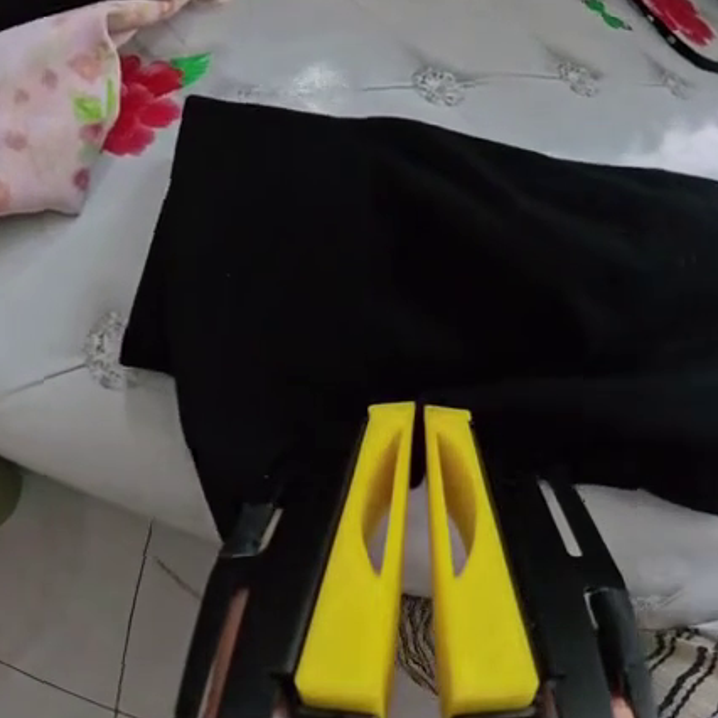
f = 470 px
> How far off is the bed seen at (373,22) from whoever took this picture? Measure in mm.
302 millimeters.
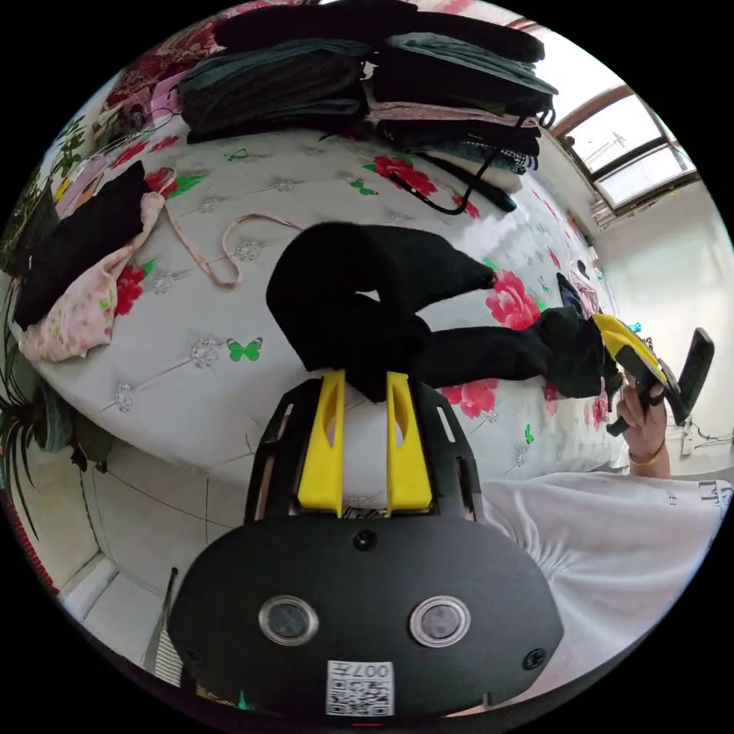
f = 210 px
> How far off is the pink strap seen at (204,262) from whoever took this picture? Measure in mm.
220 millimeters.
